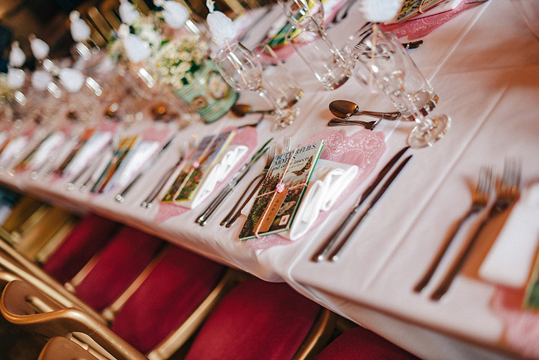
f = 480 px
Question: the water glass located at (397, 83) or the red velvet seat cushion located at (167, 298) nearer to camera
a) the red velvet seat cushion
b) the water glass
Answer: b

Question: As seen in the photo, which lies farther from the camera: the silver fork located at (496, 209) or the pink placemat located at (343, 154)?
a) the pink placemat
b) the silver fork
Answer: a

Question: For this image, determine the depth of the spot at pixel (530, 272).
a) 68.9 centimetres
b) 47.1 centimetres
Answer: b

Question: How far away does the silver knife located at (356, 209) sit from the point where this was shot?
a) 234.7 centimetres
b) 65.3 centimetres
c) 123.8 centimetres
d) 34.5 centimetres
Answer: b

Question: Is the spot at pixel (210, 217) or the spot at pixel (210, 294) the nearer one?
a) the spot at pixel (210, 294)
b) the spot at pixel (210, 217)
Answer: b

Question: Could you estimate how far the spot at pixel (308, 27) is from the camera?
a) 42.1 centimetres
b) 9.3 centimetres
c) 19.7 centimetres
d) 89.8 centimetres
Answer: d

